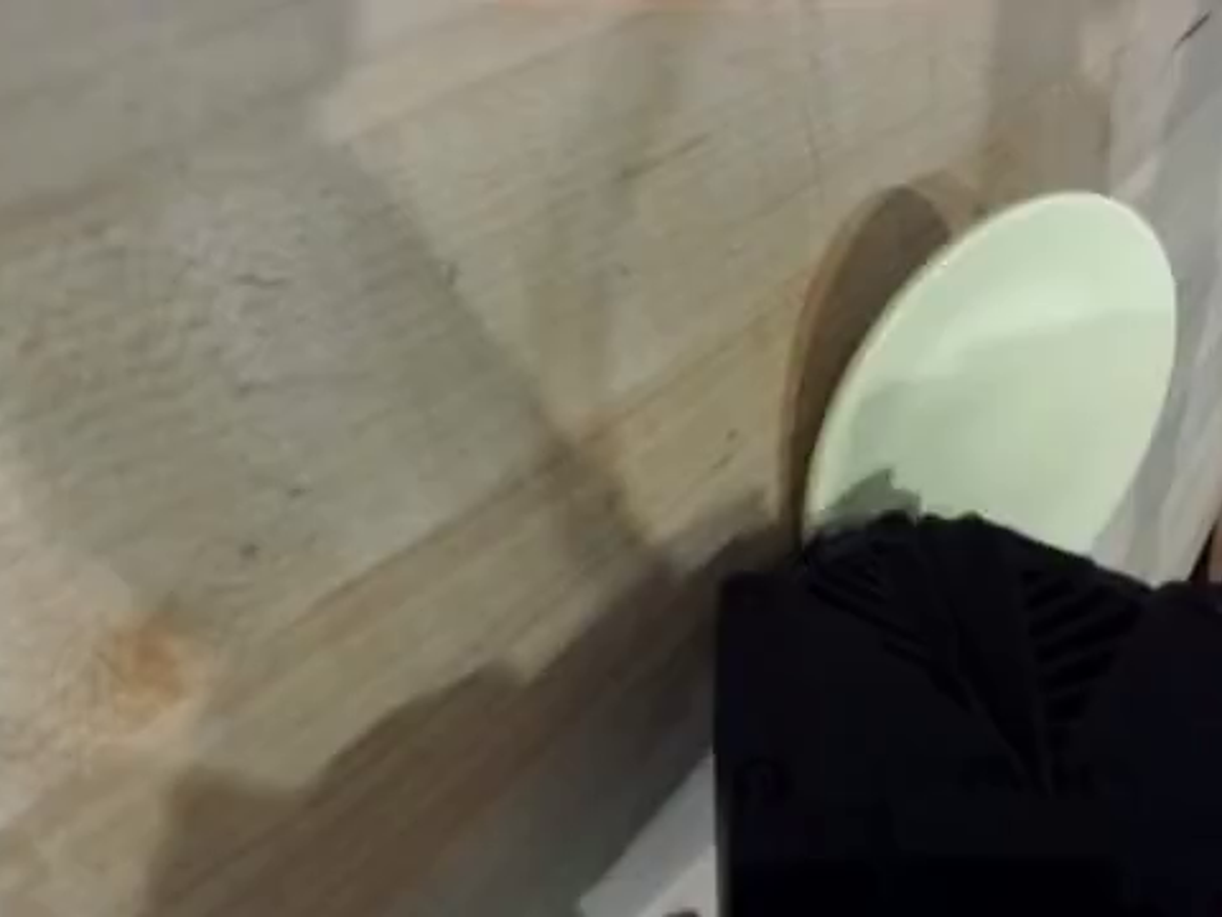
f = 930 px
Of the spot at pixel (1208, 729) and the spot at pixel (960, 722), the spot at pixel (1208, 729) is higher.
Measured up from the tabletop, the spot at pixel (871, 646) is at 0.046 m.
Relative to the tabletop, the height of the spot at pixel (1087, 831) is 0.079 m.
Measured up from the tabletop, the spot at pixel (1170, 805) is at 0.084 m.
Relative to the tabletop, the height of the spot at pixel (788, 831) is 0.053 m.
